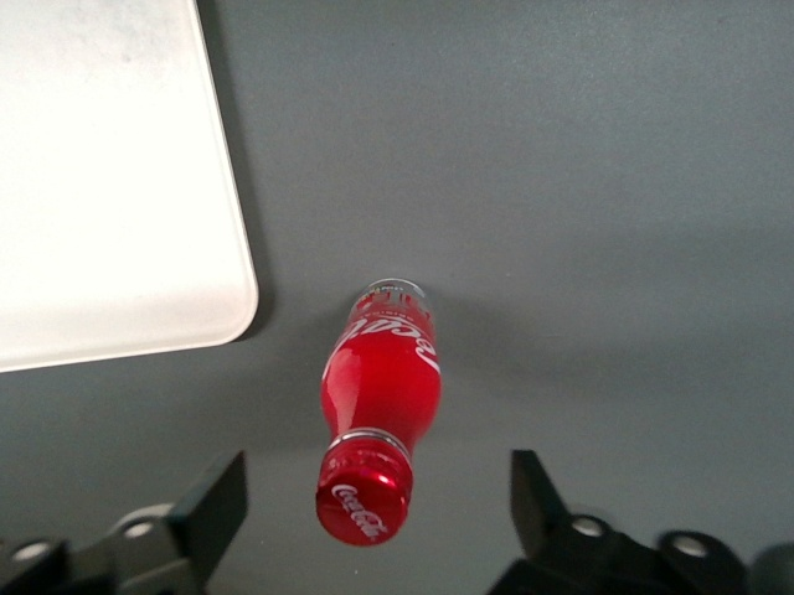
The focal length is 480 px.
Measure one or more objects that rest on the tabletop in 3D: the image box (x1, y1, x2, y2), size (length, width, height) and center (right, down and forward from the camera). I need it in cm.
red coca-cola bottle: [316, 279, 440, 545]; [4.3, 3.8, 18.0]; [-0.5, 2.5, 21.5] cm

